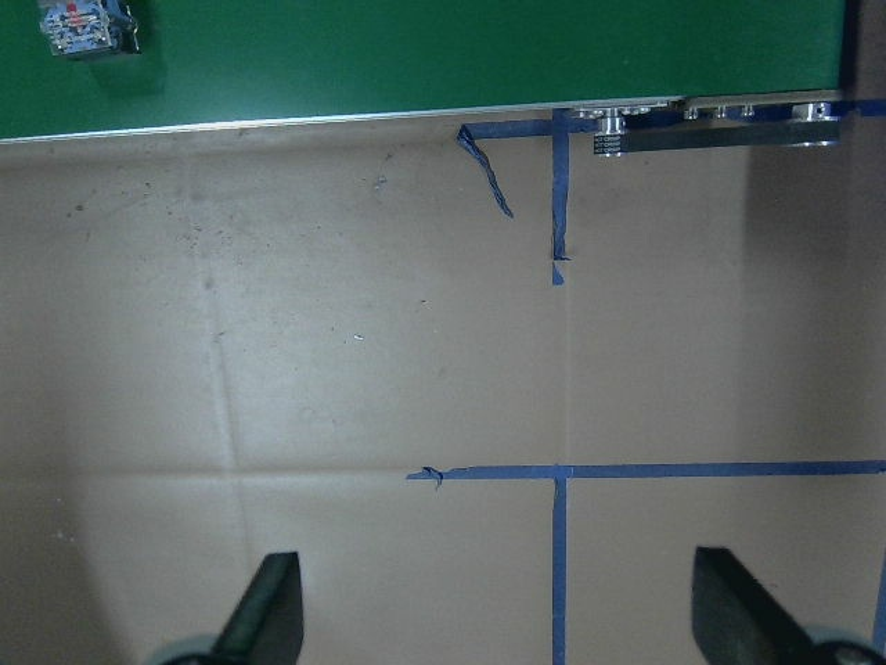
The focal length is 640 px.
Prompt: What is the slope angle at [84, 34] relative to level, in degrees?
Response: 9 degrees

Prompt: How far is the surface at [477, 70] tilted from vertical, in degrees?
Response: 86 degrees

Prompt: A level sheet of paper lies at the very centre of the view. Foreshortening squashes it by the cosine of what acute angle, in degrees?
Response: 15 degrees

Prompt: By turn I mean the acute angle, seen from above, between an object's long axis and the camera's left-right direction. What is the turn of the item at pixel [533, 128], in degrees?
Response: 3 degrees

